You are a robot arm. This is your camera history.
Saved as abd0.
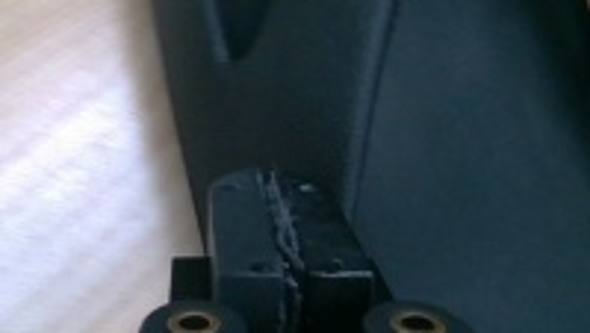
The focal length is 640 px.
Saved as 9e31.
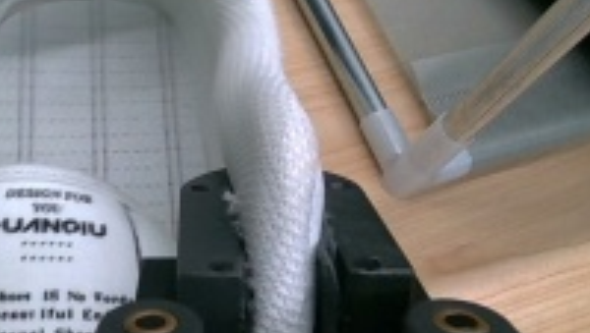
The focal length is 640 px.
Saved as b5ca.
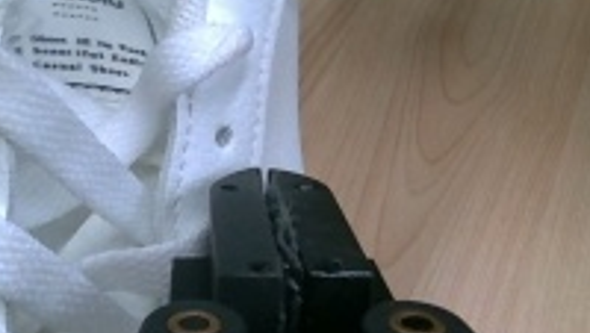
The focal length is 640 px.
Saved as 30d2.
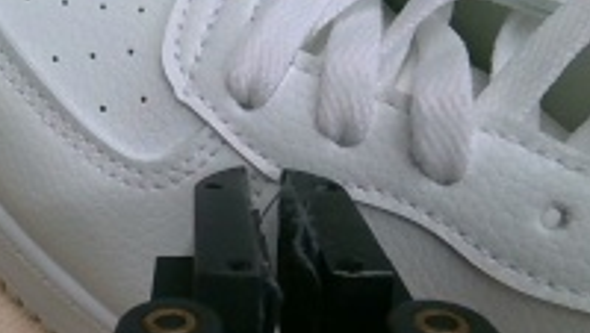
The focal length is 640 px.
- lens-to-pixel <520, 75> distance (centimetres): 10
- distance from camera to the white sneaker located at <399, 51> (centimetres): 11
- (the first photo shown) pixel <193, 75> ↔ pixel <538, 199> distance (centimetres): 9
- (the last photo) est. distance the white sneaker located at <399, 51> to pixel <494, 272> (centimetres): 4
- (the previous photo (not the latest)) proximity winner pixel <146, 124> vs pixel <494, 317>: pixel <146, 124>
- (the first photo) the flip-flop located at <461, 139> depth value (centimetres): 17
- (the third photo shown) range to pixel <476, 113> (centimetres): 24
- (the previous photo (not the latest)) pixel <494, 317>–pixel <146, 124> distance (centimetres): 15
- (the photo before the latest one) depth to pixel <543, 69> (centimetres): 27
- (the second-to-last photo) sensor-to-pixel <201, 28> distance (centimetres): 10
